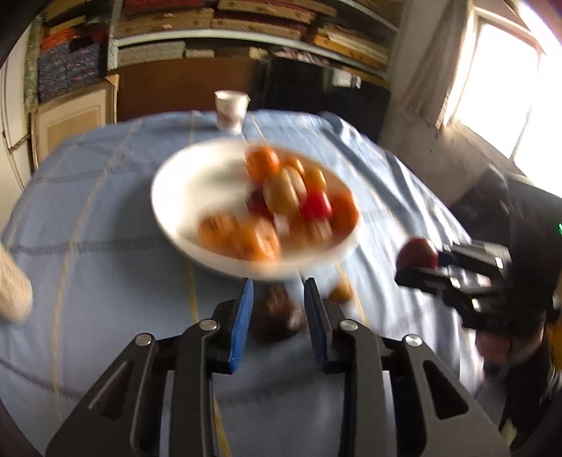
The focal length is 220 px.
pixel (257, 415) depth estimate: 119 mm
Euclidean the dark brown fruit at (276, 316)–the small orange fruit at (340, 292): 66 mm
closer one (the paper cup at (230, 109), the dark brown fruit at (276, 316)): the dark brown fruit
